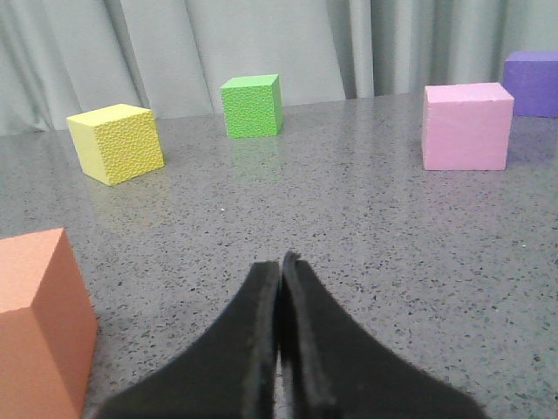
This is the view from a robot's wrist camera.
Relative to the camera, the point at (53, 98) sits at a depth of 610 millimetres.
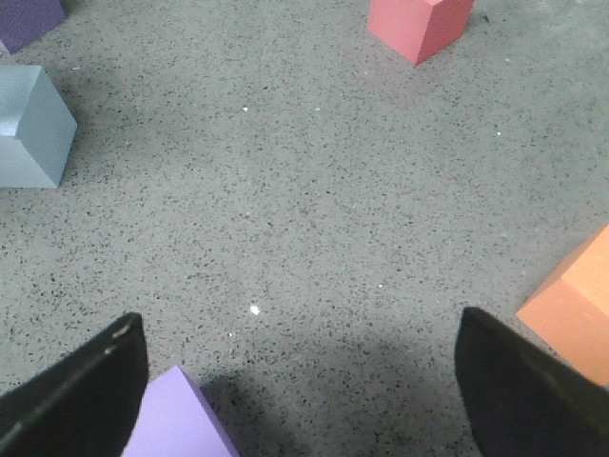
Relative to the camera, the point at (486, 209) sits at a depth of 339 millimetres.
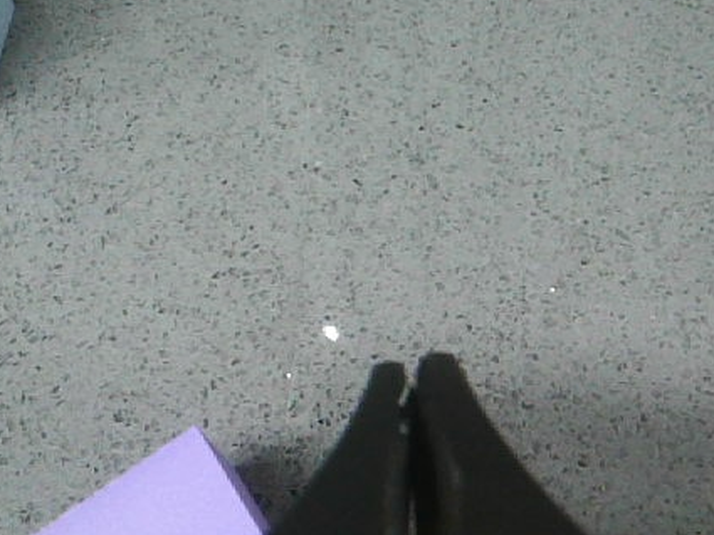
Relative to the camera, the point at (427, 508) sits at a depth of 99 millimetres.
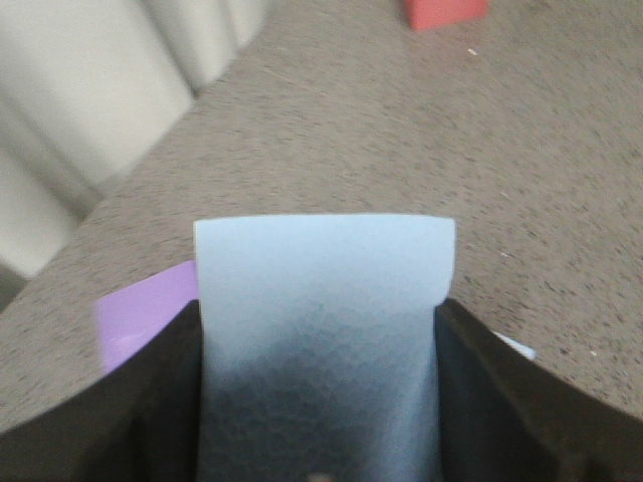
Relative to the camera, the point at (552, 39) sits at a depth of 398 millimetres.
